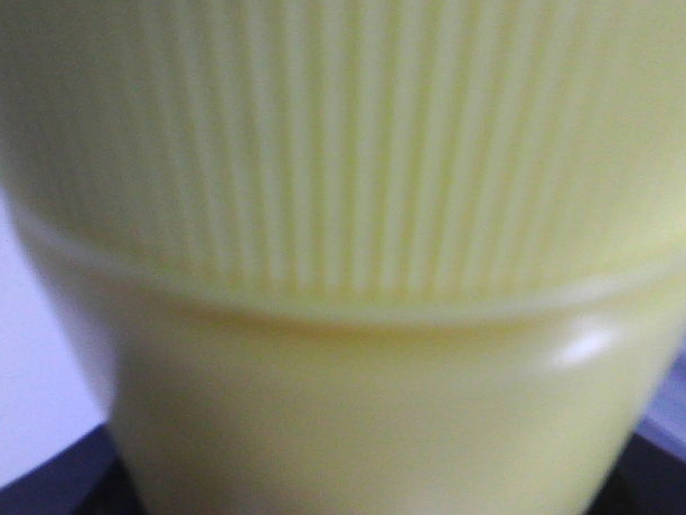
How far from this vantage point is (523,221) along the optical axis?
0.118 meters

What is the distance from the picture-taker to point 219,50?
0.096 metres

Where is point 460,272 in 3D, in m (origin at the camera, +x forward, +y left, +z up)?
(0.139, -0.030, -0.004)

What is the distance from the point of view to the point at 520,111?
7.4 cm

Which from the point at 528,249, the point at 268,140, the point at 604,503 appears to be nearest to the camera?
the point at 604,503

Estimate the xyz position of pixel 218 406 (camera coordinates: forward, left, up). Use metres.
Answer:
(0.081, 0.018, -0.022)

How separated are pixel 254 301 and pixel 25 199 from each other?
5.4 centimetres

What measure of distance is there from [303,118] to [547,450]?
71 mm

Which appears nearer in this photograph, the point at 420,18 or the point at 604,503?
the point at 604,503

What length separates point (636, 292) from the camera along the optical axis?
0.556 ft

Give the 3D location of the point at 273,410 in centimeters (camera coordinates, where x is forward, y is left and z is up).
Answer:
(7.9, 1.0, -2.2)

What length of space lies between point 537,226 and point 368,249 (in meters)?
0.042

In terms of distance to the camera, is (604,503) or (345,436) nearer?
(604,503)

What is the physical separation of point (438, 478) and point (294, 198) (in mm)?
63

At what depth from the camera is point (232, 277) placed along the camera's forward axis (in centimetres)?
13.5

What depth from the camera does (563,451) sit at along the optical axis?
0.245 ft

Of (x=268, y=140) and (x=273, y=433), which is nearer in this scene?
(x=273, y=433)

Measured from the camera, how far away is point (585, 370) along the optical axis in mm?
119

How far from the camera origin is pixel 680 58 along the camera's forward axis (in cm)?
7.3

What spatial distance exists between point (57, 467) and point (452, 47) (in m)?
0.090

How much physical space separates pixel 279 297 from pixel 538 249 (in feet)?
0.229

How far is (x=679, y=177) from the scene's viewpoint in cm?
9.5

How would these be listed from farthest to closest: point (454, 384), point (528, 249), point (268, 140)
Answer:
point (528, 249) > point (268, 140) > point (454, 384)
